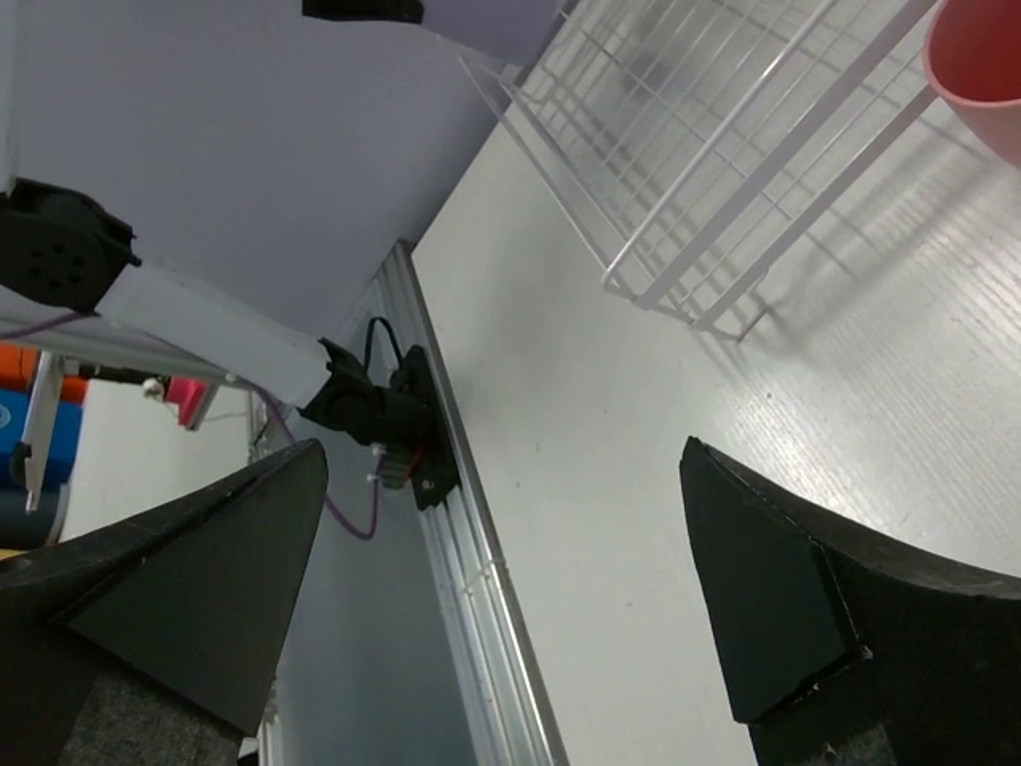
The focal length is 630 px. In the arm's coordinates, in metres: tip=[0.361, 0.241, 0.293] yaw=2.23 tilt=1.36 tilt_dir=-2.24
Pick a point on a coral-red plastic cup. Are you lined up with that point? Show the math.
Coral-red plastic cup: at (973, 43)
Going straight down, the gripper lands at: (924, 547)
Offset right in the image ~ 0.091 m
Offset up in the image ~ 0.203 m
Image right, in the arm's axes = (cos(yaw), sin(yaw)) = (cos(2.23), sin(2.23)) = (-0.612, 0.790)
Image up, in the arm's axes = (-sin(yaw), cos(yaw)) = (-0.790, -0.612)
Move = offset right * image right + offset up * image up = 0.091 * (-0.612, 0.790) + 0.203 * (-0.790, -0.612) = (-0.216, -0.052) m
New position = tip + move = (0.361, 0.241) + (-0.216, -0.052) = (0.145, 0.189) m
Distance to move = sqrt((-0.216)**2 + (-0.052)**2) = 0.222 m
Lined up (within 0.02 m)? 0.222 >= 0.02, so no
